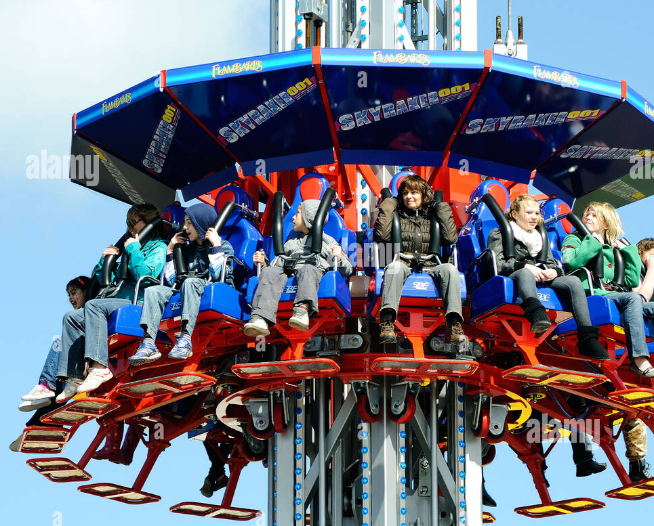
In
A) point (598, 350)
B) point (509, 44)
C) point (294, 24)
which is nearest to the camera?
point (598, 350)

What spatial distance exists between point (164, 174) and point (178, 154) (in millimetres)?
734

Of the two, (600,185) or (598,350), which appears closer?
(598,350)

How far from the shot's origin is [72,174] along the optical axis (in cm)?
2052

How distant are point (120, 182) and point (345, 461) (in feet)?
15.4

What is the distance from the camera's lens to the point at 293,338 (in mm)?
16940

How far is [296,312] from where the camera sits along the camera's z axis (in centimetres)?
1638

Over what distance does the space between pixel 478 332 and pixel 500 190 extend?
74.3 inches

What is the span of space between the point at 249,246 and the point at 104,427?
4502 millimetres

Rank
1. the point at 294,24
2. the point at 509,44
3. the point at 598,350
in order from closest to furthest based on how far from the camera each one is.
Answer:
the point at 598,350 → the point at 294,24 → the point at 509,44

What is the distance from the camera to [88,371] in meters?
17.5

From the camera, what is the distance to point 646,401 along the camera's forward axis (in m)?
18.2

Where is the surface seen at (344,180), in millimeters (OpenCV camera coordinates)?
(216, -1015, 19237)

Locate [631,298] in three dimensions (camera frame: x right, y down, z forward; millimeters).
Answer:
(3349, 387, 17126)

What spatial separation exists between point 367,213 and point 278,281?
2991 millimetres

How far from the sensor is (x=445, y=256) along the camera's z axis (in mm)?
17493

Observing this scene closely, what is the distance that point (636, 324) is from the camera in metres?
17.1

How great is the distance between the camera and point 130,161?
64.8 feet

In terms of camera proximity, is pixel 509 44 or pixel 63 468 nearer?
pixel 63 468

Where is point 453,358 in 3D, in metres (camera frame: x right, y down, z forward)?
(1.50, 1.14, 18.60)

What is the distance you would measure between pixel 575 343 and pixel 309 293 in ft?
11.5

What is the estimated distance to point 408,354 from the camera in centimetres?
1845

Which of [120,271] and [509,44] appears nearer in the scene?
[120,271]
